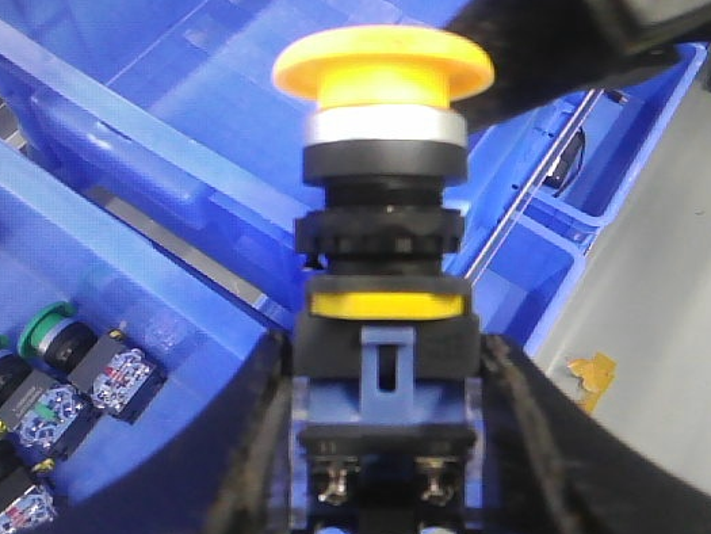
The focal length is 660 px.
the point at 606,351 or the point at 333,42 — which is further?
the point at 606,351

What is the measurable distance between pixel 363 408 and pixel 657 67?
139 millimetres

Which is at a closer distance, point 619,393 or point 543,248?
point 543,248

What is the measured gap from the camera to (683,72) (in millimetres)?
1055

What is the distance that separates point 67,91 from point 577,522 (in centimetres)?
30.9

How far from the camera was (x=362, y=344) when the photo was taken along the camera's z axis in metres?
0.110

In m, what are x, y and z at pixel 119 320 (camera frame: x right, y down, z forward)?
(-0.127, 0.029, 0.369)

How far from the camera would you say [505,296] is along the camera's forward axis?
104.3 cm

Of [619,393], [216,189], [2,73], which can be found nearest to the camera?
[216,189]

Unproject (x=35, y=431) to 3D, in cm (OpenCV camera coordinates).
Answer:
(-17.2, 8.8, 37.4)

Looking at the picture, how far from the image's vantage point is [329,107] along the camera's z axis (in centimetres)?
10.9

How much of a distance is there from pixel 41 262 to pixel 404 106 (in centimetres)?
33.6

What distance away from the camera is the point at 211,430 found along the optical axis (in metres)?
0.092

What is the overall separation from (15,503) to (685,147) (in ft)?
4.803

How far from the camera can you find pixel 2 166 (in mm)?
294

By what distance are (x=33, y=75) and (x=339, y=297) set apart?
273 millimetres

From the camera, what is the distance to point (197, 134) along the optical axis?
19.55 inches

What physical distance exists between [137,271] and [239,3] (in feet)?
1.179

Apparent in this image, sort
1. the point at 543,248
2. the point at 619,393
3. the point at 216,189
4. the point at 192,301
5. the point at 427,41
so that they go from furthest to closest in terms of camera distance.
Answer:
the point at 619,393 → the point at 543,248 → the point at 216,189 → the point at 192,301 → the point at 427,41

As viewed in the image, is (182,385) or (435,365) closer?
(435,365)

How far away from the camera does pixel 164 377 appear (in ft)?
1.340

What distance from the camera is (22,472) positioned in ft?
1.198

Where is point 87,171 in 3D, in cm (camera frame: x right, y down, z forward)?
(-15.7, -5.6, 39.5)
